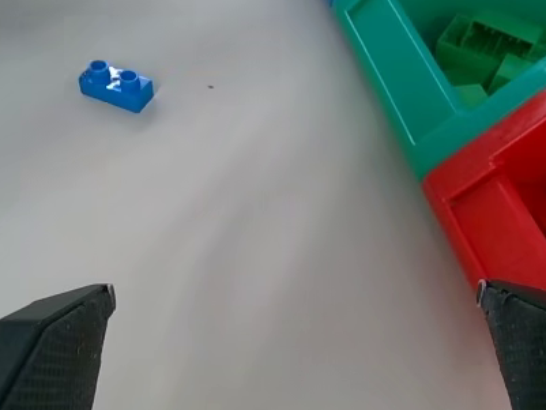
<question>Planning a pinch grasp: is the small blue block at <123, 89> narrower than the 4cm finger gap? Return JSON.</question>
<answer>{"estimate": true}</answer>
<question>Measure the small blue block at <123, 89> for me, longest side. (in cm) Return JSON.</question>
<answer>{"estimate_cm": 3.2}</answer>
